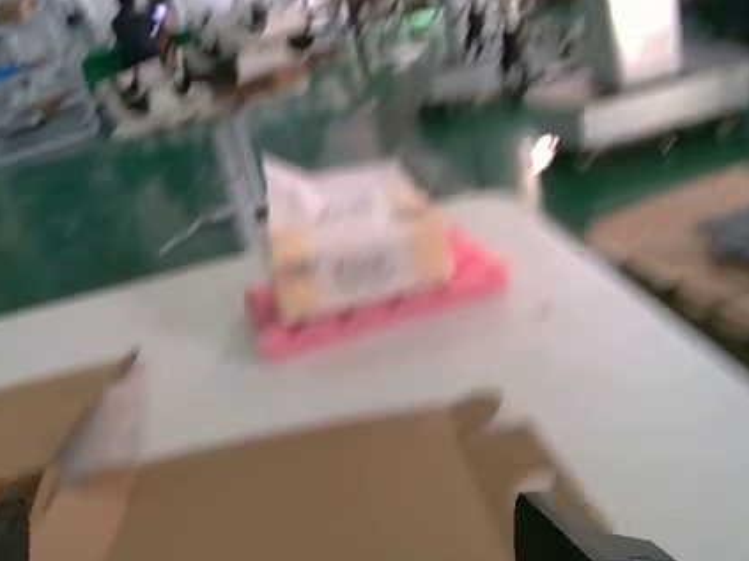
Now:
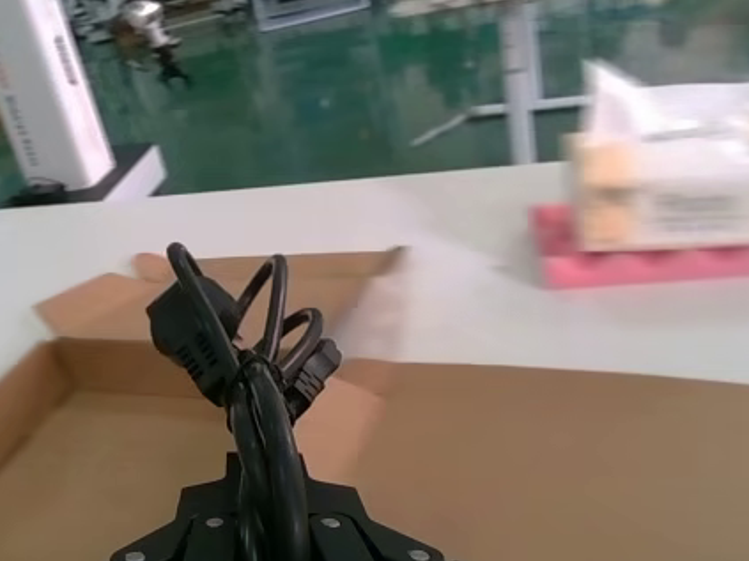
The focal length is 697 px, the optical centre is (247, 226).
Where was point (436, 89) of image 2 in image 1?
[175, 202]
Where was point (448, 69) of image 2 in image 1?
[183, 183]
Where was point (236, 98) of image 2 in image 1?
out of view
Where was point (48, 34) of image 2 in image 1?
out of view
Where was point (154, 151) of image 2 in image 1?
out of view
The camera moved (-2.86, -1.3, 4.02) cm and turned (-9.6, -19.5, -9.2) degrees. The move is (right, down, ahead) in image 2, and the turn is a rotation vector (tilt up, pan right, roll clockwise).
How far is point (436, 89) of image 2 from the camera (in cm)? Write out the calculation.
Match in image 1: (175, 202)
Lens distortion: small
Without the rotation = (175, 202) rotated by (9.6, 19.5, 9.2) degrees = (431, 89)
Disparity in x = 431 − 436 = -5 px, too small to triangulate
Depth ≈ 341.0 cm
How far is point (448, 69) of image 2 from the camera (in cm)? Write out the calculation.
Match in image 1: (183, 183)
Lens distortion: small
Without the rotation = (183, 183) rotated by (9.6, 19.5, 9.2) degrees = (443, 69)
Disparity in x = 443 − 448 = -5 px, too small to triangulate
Depth ≈ 369.6 cm
